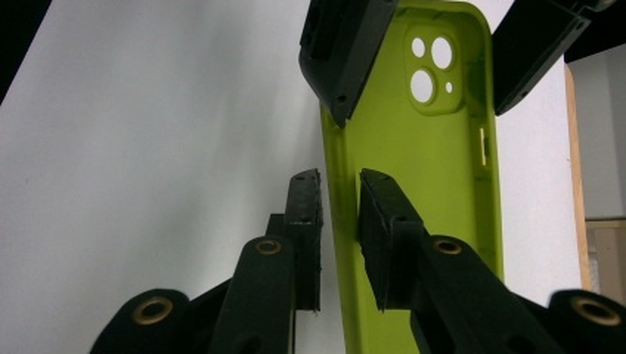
Q: Does the point at column 613, row 229 appear closer to the camera than the point at column 275, row 75 in this picture?
A: No
Q: I want to know how far the point at column 480, row 108 is from the camera. Tell me briefly.
A: Roughly 13.5 cm from the viewpoint.
Q: How much deeper does the point at column 189, row 142 sit in the image than the point at column 64, row 257? Tell me briefly.
A: 3.2 cm, approximately.
